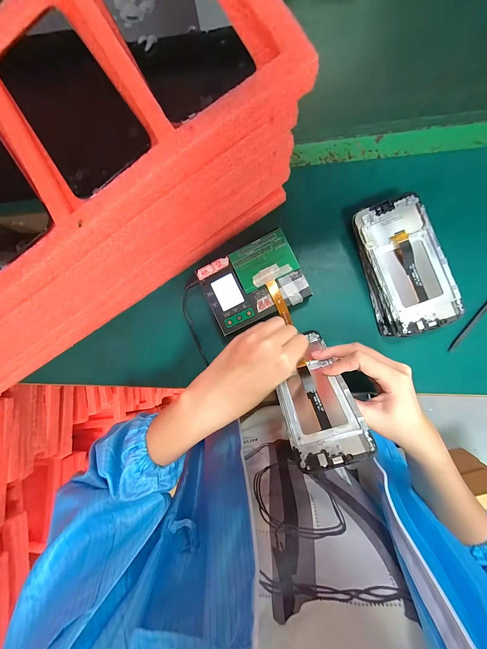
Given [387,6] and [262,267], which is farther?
[387,6]

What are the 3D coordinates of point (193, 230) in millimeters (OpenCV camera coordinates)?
(-59, -111, 288)

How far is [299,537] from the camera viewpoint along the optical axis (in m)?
0.226

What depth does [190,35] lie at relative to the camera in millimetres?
183

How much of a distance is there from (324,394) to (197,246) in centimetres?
24.0

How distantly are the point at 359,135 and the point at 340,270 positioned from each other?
0.185 metres

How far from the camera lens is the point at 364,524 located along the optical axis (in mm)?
238

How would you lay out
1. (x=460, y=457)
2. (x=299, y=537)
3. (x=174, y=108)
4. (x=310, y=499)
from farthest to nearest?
(x=460, y=457) > (x=310, y=499) > (x=299, y=537) > (x=174, y=108)

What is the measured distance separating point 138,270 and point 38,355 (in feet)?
0.658

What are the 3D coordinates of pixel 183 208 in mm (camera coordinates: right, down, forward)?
(-57, -111, 231)

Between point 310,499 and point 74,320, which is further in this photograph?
point 74,320

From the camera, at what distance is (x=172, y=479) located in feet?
0.877

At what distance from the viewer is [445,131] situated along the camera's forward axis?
312mm

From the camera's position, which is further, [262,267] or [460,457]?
[460,457]

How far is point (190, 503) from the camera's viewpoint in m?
0.315

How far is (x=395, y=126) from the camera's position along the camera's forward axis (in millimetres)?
317

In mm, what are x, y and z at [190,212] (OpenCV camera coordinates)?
(-54, -113, 245)

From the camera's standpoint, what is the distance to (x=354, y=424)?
23.4 centimetres

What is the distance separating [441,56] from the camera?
1.956 feet

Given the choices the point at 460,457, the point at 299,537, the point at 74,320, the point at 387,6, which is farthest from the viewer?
the point at 460,457

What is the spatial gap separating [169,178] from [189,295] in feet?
0.602

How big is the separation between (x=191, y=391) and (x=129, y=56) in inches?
11.05

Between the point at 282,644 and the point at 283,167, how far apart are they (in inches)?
16.44
